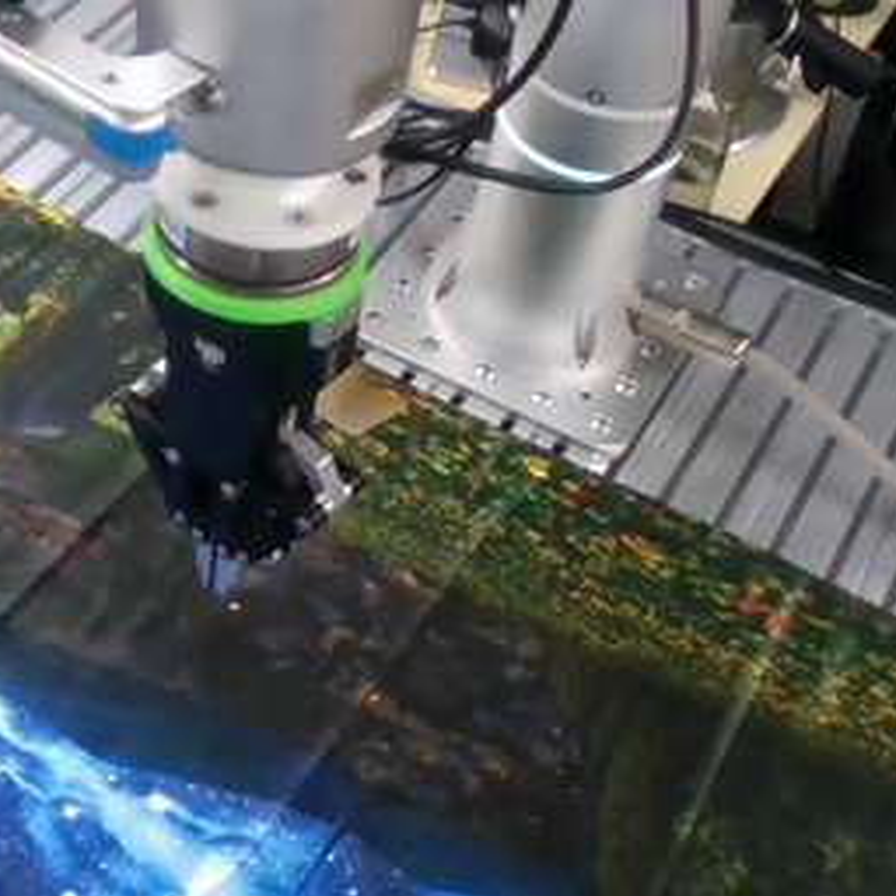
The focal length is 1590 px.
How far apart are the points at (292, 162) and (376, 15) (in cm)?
5.5
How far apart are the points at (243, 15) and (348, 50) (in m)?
0.04
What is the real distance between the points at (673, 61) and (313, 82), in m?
0.51
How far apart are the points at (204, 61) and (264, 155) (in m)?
0.04
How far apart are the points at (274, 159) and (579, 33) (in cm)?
48.7
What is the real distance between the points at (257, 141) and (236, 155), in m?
0.01
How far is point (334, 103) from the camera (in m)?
0.53
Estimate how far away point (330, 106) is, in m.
0.53
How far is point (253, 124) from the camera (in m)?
0.53
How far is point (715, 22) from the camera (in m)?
0.95
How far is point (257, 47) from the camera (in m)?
0.51
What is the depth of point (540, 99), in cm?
99.7
